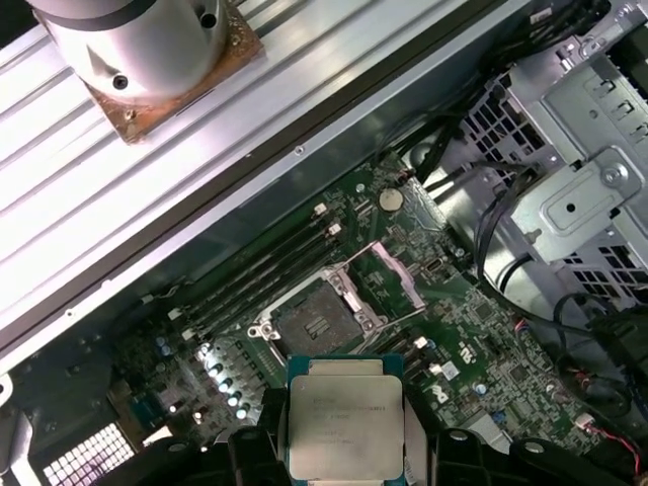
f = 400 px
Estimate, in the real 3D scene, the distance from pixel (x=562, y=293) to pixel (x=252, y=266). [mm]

273

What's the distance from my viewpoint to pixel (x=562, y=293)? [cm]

35.3

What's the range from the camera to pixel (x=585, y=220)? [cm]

26.1

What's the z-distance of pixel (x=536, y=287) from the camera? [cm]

35.3

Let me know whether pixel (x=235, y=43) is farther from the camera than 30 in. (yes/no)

No.

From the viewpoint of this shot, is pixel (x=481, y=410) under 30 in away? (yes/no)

Yes.

